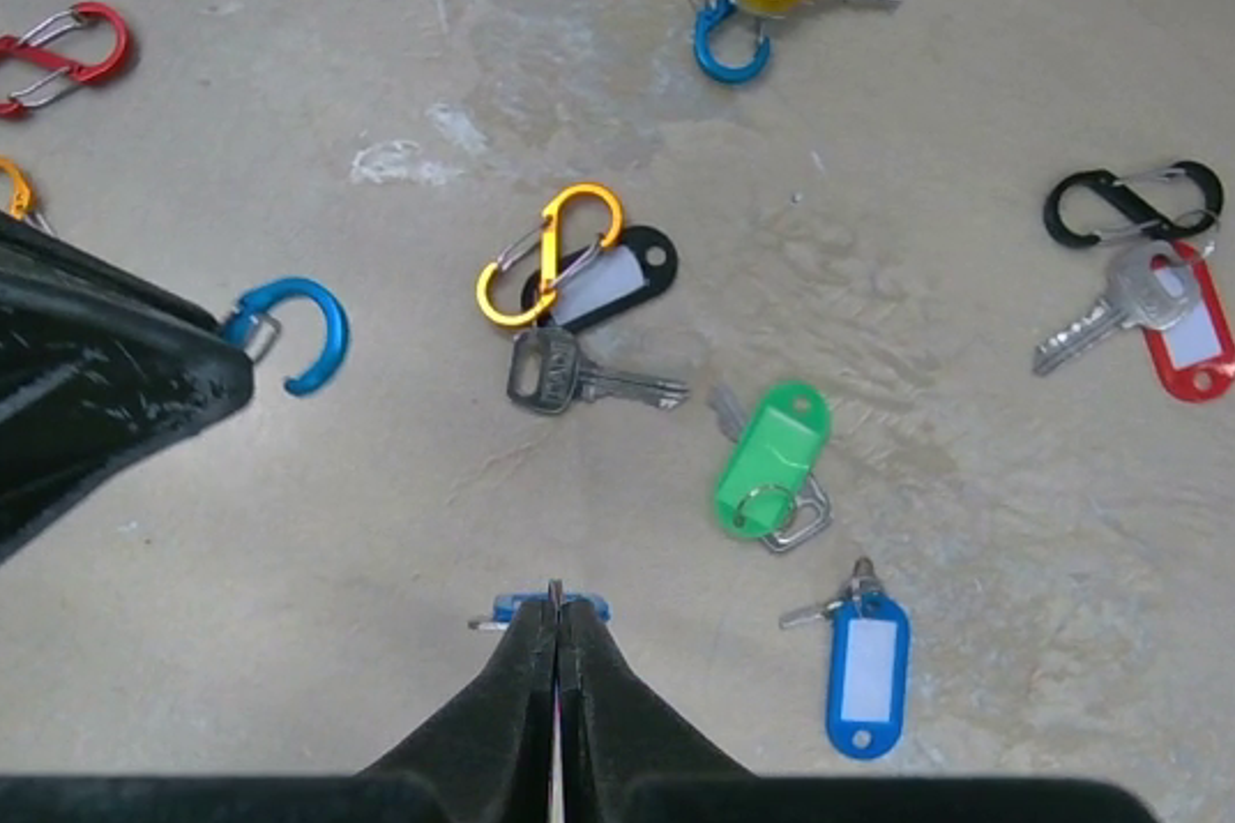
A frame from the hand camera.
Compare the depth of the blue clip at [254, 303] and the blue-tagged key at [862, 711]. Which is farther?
blue-tagged key

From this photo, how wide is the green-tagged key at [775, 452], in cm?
2.1

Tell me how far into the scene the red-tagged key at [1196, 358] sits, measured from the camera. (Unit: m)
0.265

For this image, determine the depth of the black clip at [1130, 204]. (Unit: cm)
26.3

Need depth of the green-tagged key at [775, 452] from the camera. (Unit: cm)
26.4

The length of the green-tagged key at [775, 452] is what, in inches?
2.0

